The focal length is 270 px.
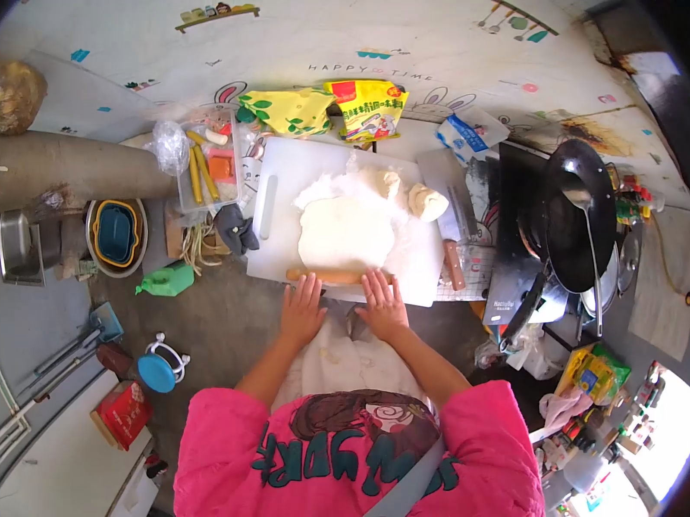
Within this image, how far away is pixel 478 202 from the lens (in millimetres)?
585

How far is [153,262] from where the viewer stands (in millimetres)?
946

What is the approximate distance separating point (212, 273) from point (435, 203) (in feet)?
3.716

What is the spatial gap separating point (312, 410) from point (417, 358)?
0.791 feet

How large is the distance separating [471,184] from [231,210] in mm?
562

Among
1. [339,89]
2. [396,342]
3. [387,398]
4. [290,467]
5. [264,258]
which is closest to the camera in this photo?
[290,467]

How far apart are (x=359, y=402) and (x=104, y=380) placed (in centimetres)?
190.9

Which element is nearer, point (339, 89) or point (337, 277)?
point (339, 89)

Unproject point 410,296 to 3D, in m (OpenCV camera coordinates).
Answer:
(0.152, 0.086, 0.602)

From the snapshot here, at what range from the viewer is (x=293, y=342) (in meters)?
0.502

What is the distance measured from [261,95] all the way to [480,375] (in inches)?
71.30

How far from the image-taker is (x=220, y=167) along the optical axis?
505mm

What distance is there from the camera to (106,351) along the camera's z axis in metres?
1.197

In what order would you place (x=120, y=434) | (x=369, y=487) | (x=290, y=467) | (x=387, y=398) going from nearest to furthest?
(x=369, y=487), (x=290, y=467), (x=387, y=398), (x=120, y=434)

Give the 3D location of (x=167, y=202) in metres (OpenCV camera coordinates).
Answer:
(-0.755, -0.256, 0.940)

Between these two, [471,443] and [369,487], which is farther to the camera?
[471,443]

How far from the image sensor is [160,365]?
107.8cm

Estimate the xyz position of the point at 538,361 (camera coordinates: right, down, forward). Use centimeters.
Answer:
(106.9, 53.1, 108.2)

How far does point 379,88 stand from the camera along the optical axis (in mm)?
380

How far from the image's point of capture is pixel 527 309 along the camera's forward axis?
13.90 inches

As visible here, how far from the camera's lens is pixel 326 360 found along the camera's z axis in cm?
42.8

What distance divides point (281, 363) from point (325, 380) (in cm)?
10.3

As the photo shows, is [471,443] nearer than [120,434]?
Yes
